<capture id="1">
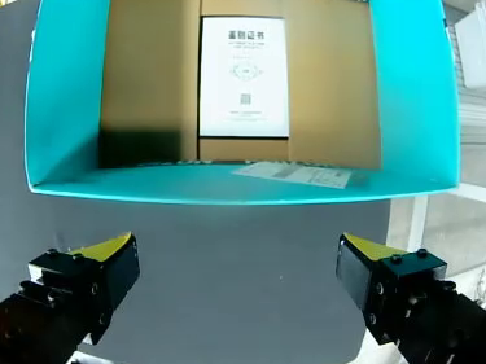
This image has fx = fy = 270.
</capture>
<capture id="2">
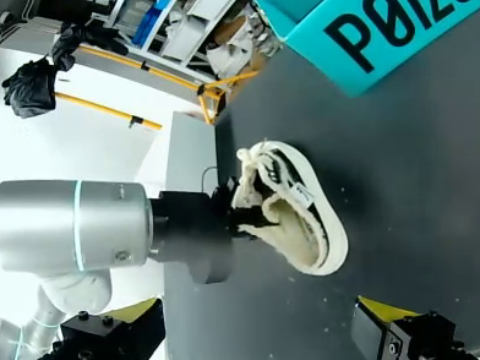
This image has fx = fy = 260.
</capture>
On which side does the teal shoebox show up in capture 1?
left
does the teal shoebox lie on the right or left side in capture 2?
right
